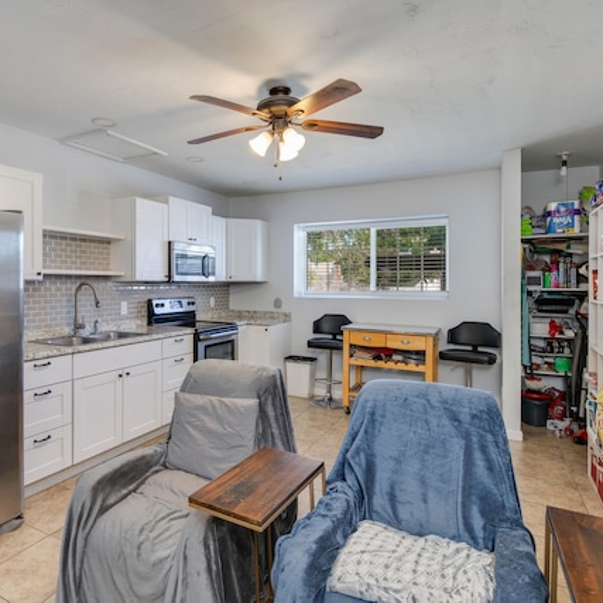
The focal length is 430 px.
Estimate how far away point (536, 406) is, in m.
4.059
